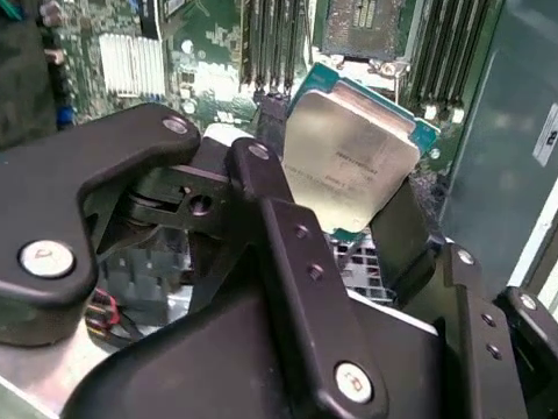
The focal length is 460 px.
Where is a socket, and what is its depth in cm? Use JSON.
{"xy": [363, 11], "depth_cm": 31.0}
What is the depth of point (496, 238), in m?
0.279
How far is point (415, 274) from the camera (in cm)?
12.8
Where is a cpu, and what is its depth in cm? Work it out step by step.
Location: (347, 162)
Edges: (286, 122), (398, 189)
Span in pixels = √((398 - 286)² + (189 - 122)²) = 131 px
Actual span ≈ 4.2 cm
Distance from the camera = focal length × actual span / span in pixels = 460 × 4.2 / 131 = 14.7 cm
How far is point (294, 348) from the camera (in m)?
0.065
